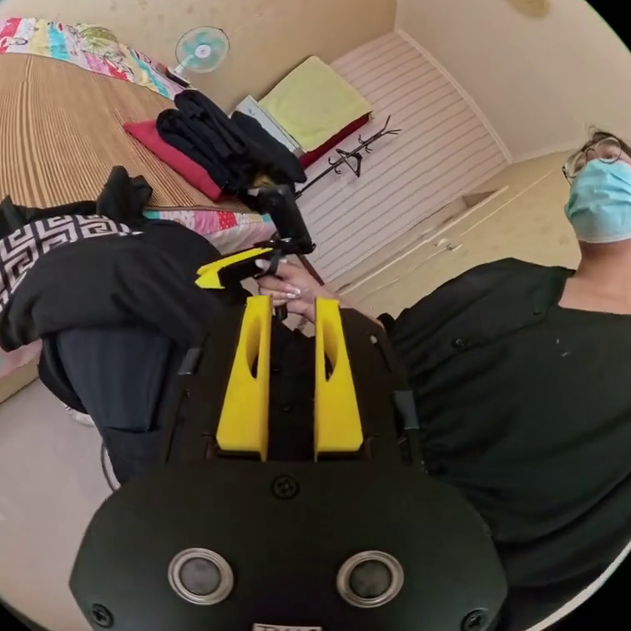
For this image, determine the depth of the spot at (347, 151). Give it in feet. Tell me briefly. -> 8.1 feet, roughly.
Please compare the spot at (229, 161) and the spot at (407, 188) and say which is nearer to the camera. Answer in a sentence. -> The spot at (229, 161) is nearer the lens.
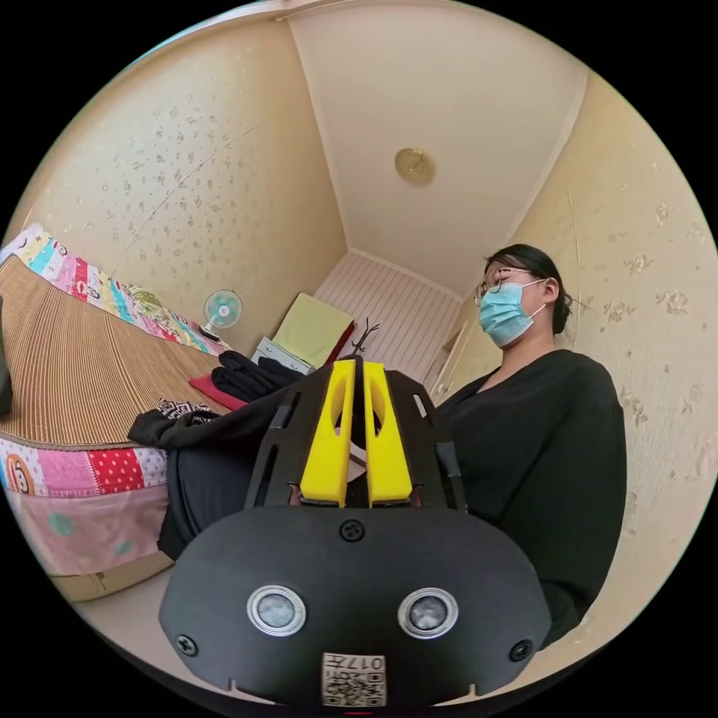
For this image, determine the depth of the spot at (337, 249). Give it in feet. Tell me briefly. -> 11.9 feet, roughly.
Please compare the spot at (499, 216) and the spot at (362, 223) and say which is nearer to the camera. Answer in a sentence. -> The spot at (499, 216) is nearer the lens.
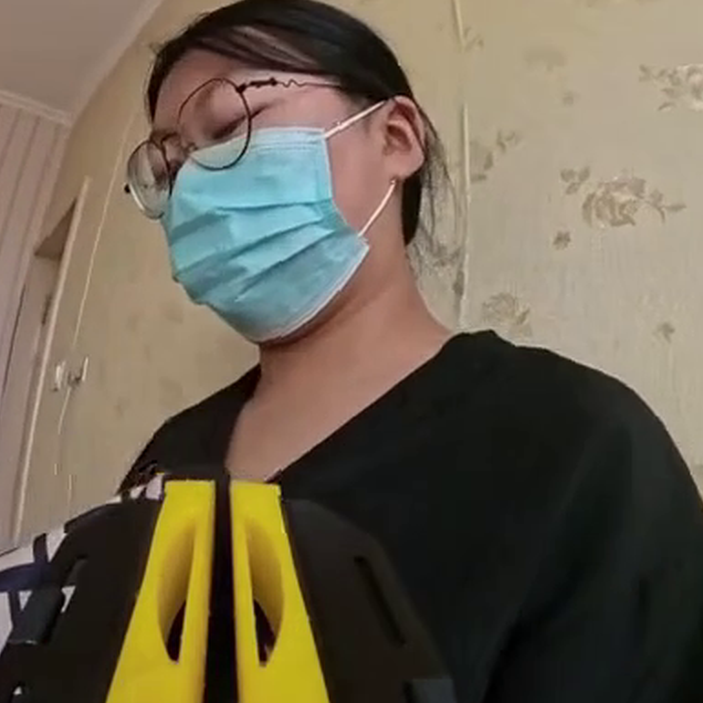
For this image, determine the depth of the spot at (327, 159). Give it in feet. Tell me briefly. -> 1.2 feet, roughly.
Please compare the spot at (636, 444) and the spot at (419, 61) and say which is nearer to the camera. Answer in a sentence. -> The spot at (636, 444) is nearer the lens.
